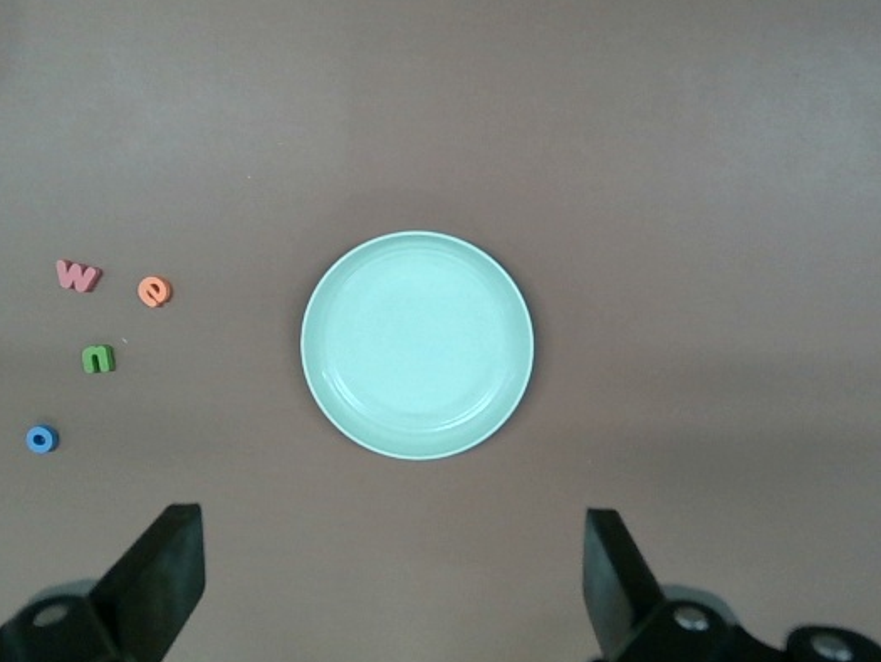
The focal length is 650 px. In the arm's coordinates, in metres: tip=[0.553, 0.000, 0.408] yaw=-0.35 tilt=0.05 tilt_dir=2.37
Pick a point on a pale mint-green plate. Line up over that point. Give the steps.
Pale mint-green plate: at (417, 341)
Where the gripper would land: (445, 310)
Gap right in the picture ≈ -0.026 m
Gap up in the picture ≈ -0.028 m
Picture right, in the arm's axes = (cos(yaw), sin(yaw)) = (cos(-0.35), sin(-0.35)) = (0.939, -0.343)
Picture up, in the arm's axes = (-sin(yaw), cos(yaw)) = (0.343, 0.939)
Move = gap right * picture right + gap up * picture up = -0.026 * (0.939, -0.343) + (-0.028) * (0.343, 0.939) = (-0.034, -0.017) m
Target = tip + move = (0.553, 0.000) + (-0.034, -0.017) = (0.519, -0.017) m
Distance to move = sqrt((-0.034)^2 + (-0.017)^2) = 0.038 m
Already lined up (within 0.02 m)? 0.038 >= 0.02, so no
